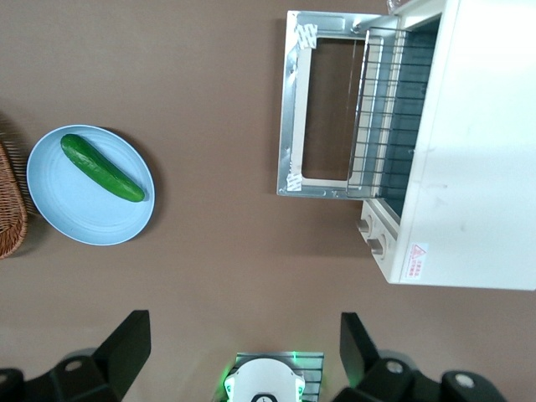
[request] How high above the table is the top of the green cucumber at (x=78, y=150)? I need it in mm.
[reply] Approx. 44 mm
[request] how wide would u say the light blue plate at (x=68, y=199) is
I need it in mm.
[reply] Approx. 228 mm
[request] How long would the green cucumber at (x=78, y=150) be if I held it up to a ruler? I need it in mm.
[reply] Approx. 158 mm
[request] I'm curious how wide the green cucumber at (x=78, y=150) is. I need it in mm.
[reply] Approx. 42 mm
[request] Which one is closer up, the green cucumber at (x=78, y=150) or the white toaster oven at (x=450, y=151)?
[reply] The white toaster oven
